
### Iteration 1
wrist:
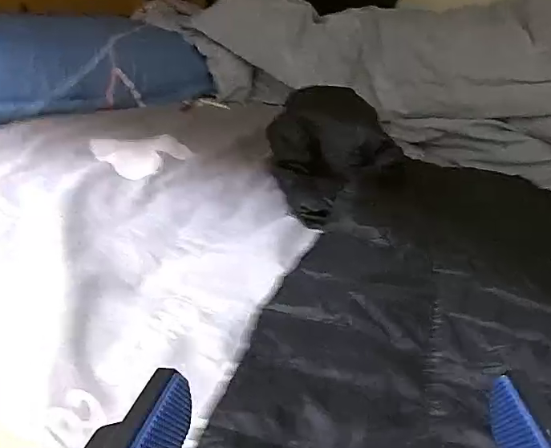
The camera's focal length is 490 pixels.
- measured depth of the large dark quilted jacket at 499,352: 263 millimeters.

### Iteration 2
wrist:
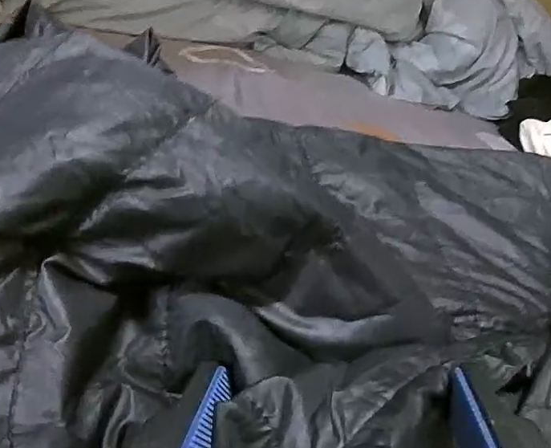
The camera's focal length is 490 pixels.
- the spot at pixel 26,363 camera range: 104 millimeters.
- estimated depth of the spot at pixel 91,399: 109 millimeters.
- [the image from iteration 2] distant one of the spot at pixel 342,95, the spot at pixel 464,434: The spot at pixel 342,95.
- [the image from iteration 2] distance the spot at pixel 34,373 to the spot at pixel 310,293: 74 millimeters.

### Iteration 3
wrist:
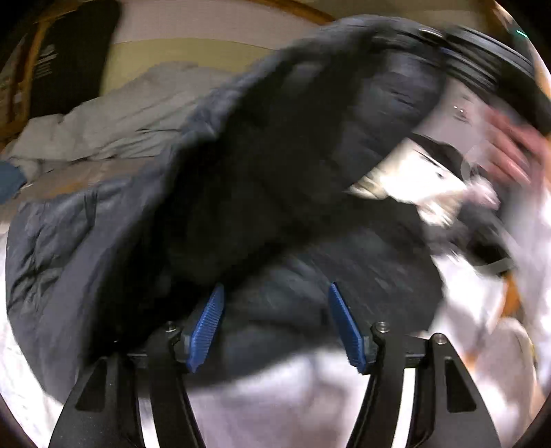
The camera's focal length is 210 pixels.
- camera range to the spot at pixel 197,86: 558 millimeters.

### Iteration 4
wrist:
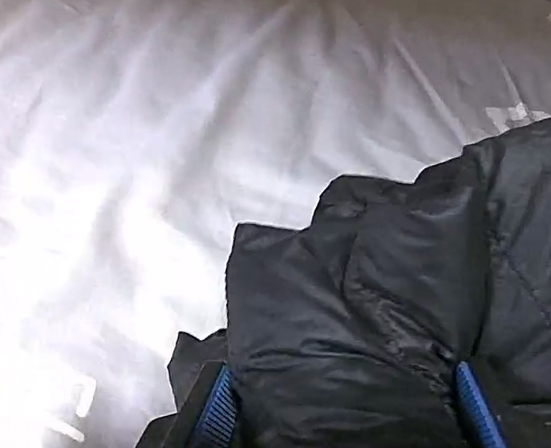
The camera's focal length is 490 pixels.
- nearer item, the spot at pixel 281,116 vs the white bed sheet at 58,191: The white bed sheet at 58,191.
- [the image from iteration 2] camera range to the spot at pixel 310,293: 130 millimeters.
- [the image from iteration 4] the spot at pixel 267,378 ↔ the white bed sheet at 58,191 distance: 114 millimeters.
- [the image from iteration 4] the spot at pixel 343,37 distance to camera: 307 millimeters.
